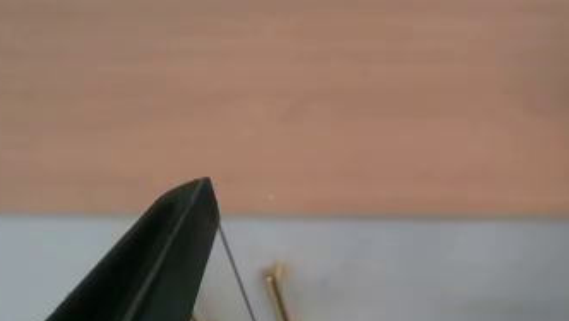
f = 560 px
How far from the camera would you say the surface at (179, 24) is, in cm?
Approximately 57.7 centimeters

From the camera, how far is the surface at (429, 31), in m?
Approximately 0.529 meters

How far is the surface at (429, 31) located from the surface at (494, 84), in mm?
Approximately 99 millimeters

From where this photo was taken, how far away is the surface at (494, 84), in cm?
Approximately 45.9 centimeters

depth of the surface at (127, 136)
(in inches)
Approximately 18.0 inches

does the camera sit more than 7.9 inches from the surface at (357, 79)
Yes

